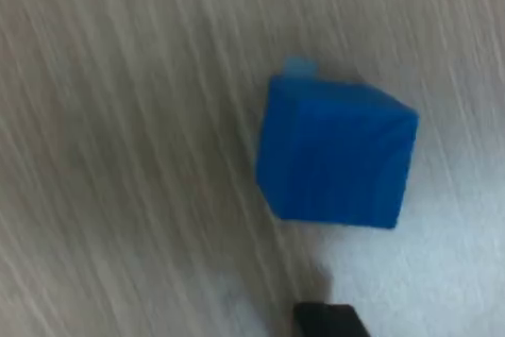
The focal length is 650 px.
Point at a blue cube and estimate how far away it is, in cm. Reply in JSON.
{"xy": [338, 139], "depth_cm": 12.7}
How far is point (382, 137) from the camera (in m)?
0.13
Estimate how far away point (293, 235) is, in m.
0.16
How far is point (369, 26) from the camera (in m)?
0.15
